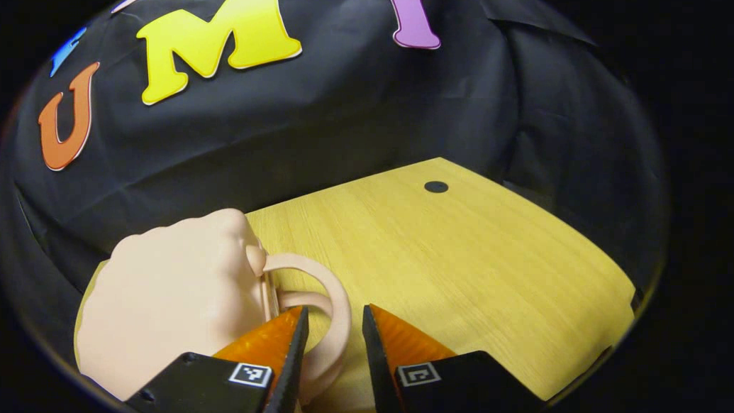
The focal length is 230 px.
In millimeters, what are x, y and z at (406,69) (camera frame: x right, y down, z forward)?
(103, -362, 429)

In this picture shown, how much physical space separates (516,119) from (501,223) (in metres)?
0.526

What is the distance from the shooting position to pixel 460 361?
6.6cm

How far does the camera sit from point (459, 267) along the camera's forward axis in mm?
295

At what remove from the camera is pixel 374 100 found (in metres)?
0.444

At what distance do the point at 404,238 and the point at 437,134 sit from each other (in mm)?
365

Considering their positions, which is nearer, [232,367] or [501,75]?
[232,367]

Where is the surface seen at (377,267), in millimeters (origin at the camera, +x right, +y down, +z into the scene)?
(17, 99, 312)

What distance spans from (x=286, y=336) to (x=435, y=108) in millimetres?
600

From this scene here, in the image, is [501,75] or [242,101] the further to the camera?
[501,75]

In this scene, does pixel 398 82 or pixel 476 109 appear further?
pixel 476 109

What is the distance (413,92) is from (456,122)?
0.171 m

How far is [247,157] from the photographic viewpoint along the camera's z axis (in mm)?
398

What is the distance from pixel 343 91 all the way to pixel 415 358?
0.482 meters

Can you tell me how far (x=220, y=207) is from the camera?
42.5 centimetres

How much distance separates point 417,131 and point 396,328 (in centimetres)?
52.7

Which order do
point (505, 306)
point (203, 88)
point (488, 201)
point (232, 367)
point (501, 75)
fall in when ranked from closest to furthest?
point (232, 367) < point (505, 306) < point (203, 88) < point (488, 201) < point (501, 75)

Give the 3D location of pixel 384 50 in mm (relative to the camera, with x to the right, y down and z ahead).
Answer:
(51, -394, 384)

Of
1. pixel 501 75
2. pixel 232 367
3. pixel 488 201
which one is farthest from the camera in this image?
pixel 501 75

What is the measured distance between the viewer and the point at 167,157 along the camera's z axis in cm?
31.2

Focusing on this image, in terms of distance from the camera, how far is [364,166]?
1.726ft

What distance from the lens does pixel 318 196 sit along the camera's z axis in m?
0.496

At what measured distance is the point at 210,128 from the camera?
33.1 cm
